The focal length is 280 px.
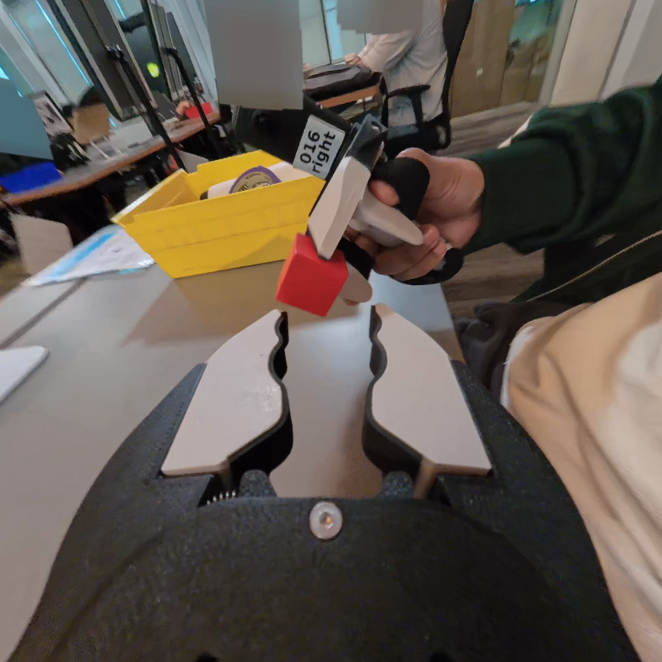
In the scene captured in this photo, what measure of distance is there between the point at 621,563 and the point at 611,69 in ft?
11.071

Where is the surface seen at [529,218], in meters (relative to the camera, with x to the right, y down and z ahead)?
(0.174, -0.099, 0.244)

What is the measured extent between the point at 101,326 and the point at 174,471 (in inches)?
16.52

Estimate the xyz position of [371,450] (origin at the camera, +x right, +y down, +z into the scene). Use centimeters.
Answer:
(1.1, 3.2, 7.4)

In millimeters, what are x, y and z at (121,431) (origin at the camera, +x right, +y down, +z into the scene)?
(-182, 87, 242)

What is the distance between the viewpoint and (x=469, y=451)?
6.5cm

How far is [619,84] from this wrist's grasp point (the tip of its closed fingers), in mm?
3271

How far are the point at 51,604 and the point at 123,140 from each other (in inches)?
139.09

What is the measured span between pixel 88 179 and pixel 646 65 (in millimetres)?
3704

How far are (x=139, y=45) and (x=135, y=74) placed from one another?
5427 mm

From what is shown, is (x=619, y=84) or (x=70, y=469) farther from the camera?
(x=619, y=84)

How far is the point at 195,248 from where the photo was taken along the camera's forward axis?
0.383 meters

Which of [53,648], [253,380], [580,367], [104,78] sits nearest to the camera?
[53,648]

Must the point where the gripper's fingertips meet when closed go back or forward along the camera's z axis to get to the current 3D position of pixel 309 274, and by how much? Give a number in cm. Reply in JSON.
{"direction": "back", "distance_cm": 2.6}

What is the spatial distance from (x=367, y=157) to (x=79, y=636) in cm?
17.9

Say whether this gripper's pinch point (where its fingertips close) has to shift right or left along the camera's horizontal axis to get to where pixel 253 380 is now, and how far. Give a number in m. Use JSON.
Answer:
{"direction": "left", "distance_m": 0.023}

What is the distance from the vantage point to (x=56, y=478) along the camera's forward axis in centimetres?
22.2

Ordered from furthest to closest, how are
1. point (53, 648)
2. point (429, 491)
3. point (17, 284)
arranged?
1. point (17, 284)
2. point (429, 491)
3. point (53, 648)

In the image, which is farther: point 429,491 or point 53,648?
point 429,491

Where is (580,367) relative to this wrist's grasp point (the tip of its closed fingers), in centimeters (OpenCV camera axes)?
(17.0, 3.4, 4.4)

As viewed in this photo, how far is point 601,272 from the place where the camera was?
0.829 ft

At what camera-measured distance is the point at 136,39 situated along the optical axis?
14.160 feet

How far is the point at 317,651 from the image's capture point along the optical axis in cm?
3.7

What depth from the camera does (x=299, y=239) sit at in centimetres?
12.5

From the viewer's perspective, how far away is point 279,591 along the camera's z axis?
0.138 ft

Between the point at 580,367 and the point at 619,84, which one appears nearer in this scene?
the point at 580,367

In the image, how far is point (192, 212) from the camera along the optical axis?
340 millimetres
